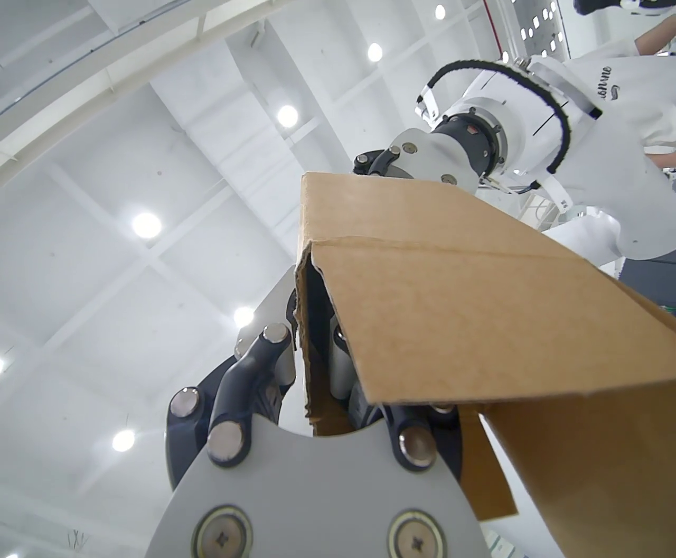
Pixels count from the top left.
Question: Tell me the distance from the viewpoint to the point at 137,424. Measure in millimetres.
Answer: Looks like 6450 mm.

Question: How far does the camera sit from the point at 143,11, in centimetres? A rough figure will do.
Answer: Estimated at 414 cm.

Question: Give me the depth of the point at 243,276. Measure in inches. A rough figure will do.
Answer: That's 252 in.

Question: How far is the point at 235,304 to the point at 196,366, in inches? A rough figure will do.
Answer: It comes to 76 in.

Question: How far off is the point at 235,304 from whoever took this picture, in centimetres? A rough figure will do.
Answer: Estimated at 653 cm.

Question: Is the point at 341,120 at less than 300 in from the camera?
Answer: Yes

